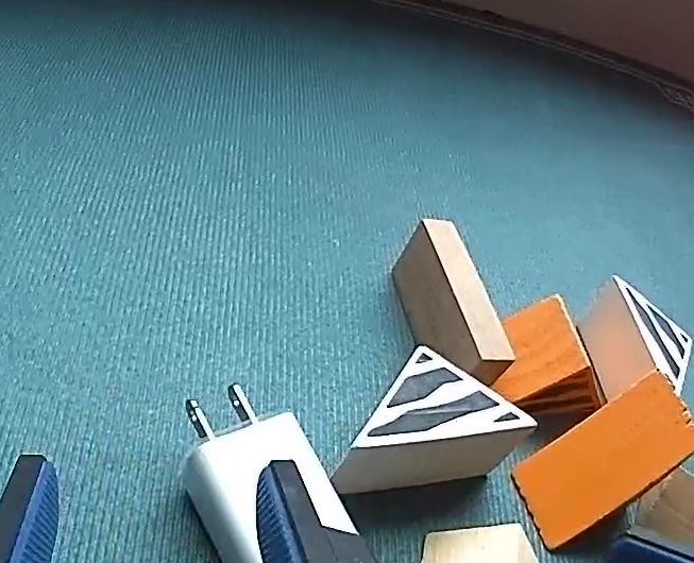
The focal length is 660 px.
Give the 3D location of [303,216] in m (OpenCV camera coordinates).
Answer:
(-0.016, -0.025, 0.251)

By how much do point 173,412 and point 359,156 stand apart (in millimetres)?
156

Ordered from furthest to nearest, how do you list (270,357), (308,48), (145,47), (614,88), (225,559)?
(614,88) → (308,48) → (145,47) → (270,357) → (225,559)

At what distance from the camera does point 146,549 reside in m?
0.148

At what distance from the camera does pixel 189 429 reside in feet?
0.574

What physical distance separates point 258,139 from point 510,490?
0.572 ft

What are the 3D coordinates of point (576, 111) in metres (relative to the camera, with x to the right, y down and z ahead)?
(0.158, -0.110, 0.408)

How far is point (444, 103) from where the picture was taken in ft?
1.155

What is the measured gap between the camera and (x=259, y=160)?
0.875 ft

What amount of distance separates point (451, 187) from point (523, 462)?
0.452 ft

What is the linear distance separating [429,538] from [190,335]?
9.4 centimetres

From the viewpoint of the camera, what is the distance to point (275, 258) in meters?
0.231

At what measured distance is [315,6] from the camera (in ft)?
1.301

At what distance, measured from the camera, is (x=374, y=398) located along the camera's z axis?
203 millimetres

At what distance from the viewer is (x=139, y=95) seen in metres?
0.277

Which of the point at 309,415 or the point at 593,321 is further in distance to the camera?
the point at 593,321

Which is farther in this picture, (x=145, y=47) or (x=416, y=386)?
(x=145, y=47)
